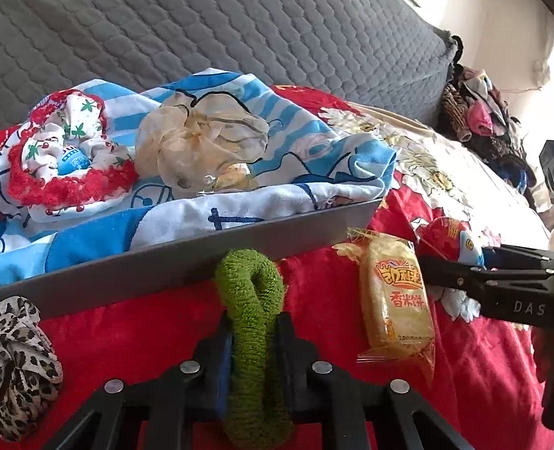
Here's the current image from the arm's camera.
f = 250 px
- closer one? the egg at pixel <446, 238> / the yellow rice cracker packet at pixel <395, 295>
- the yellow rice cracker packet
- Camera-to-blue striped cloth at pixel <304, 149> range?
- around 7.3 in
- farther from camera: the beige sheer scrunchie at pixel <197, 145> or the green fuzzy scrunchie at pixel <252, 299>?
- the beige sheer scrunchie
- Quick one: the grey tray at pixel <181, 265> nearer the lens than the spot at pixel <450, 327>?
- yes
